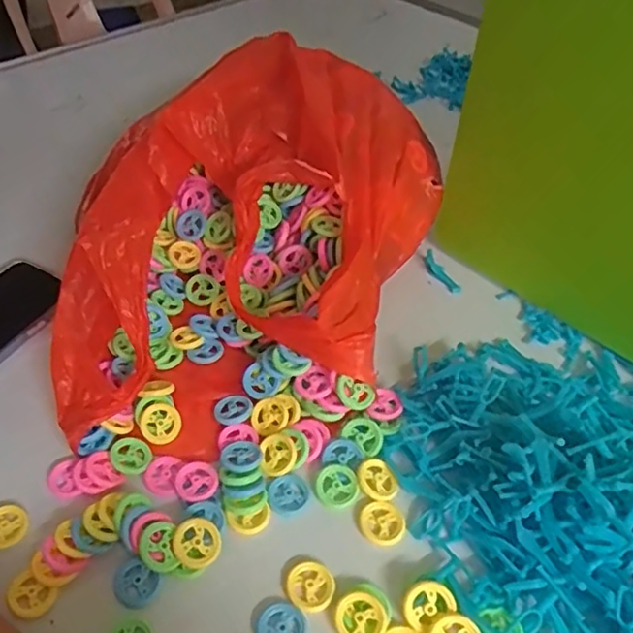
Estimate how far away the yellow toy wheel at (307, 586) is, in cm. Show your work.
Opposite edges: (310, 559), (310, 613)
Real size ~ 3.3 cm
Size in the image = 613 - 559 = 54 px
Focal length ~ 600 px
Depth = focal length * real size / size in the image = 600 * 3.3 / 54 = 36.7 cm
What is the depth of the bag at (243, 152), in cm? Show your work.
Opposite edges: (211, 66), (211, 460)
Real size ~ 32.4 cm
Size in the image = 460 - 66 = 394 px
Depth = focal length * real size / size in the image = 600 * 32.4 / 394 = 49.3 cm
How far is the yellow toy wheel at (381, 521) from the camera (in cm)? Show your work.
Opposite edges: (357, 524), (405, 524)
Real size ~ 3.2 cm
Size in the image = 405 - 357 = 48 px
Depth = focal length * real size / size in the image = 600 * 3.2 / 48 = 40.0 cm
